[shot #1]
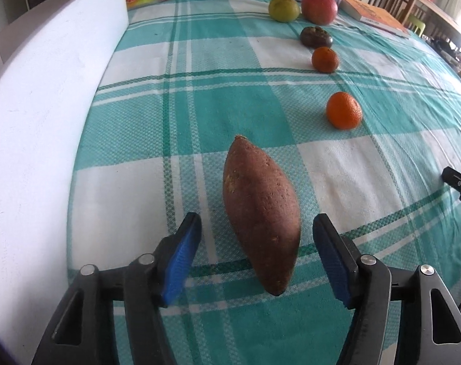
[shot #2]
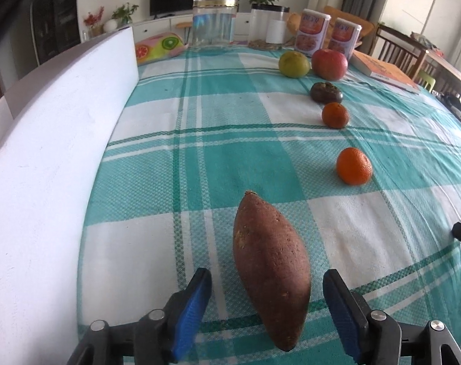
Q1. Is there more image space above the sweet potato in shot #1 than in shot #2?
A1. No

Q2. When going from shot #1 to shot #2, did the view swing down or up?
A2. Up

